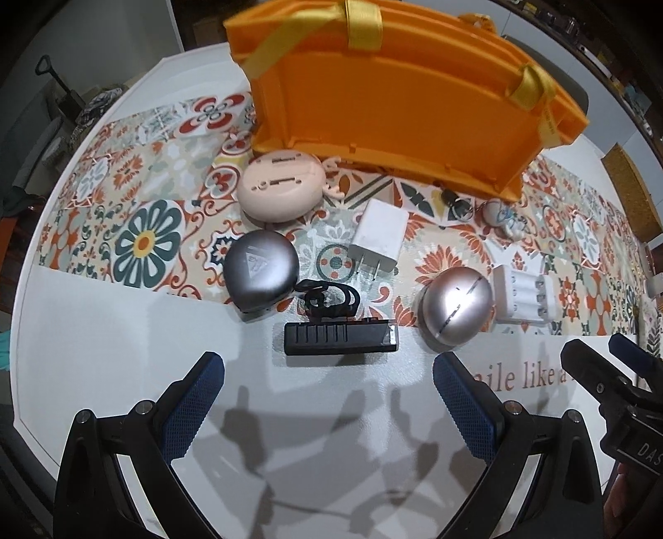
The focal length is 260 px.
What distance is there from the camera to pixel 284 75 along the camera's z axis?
137 millimetres

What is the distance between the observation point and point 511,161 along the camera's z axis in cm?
17.3

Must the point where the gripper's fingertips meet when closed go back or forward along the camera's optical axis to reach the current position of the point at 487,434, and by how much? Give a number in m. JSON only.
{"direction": "back", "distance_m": 0.073}

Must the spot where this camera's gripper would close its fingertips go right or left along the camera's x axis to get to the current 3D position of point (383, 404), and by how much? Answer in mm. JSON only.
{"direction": "right", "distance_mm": 39}

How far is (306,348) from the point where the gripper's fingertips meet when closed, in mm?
25

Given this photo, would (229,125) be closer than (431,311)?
No

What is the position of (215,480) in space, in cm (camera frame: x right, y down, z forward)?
(-9.0, 15.7, 14.1)

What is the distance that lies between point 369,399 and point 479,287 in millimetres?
114

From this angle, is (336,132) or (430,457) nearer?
(430,457)

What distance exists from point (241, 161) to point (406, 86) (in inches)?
6.73

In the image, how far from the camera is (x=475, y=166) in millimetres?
202

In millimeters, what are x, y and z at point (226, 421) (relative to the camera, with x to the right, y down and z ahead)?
(-75, 103, 158)

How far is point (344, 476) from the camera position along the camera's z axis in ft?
0.49

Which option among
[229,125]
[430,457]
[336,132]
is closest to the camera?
[430,457]

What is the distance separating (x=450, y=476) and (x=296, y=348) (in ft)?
0.55

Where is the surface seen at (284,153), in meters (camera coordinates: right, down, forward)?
(-0.037, -0.106, 0.190)

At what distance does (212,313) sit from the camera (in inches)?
7.13

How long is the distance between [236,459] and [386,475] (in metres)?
0.11

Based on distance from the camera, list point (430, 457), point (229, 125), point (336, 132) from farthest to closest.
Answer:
point (229, 125) → point (336, 132) → point (430, 457)

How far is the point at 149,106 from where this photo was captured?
277 millimetres

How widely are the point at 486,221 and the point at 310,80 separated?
201 mm

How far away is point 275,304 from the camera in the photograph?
185 millimetres

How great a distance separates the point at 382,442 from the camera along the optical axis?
15.7cm

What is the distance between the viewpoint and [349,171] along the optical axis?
0.23 m

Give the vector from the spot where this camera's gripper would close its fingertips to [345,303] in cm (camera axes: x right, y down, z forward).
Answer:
(1.0, -2.2, 2.5)

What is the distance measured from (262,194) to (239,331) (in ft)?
0.33
